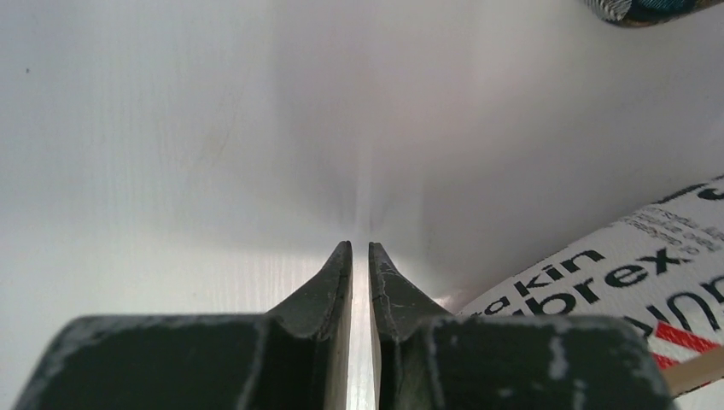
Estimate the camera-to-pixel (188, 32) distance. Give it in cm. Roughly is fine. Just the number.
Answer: 14
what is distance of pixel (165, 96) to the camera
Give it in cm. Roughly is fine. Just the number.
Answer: 14
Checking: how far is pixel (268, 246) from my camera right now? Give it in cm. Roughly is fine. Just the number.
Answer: 16
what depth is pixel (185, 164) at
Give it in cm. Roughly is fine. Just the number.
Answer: 15
